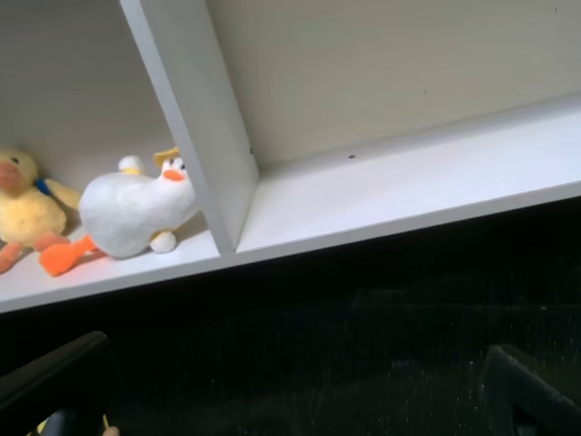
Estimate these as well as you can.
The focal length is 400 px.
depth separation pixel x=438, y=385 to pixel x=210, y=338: 10.6cm.
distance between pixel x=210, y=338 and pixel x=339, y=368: 13.5cm.
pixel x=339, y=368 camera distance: 30.6cm.
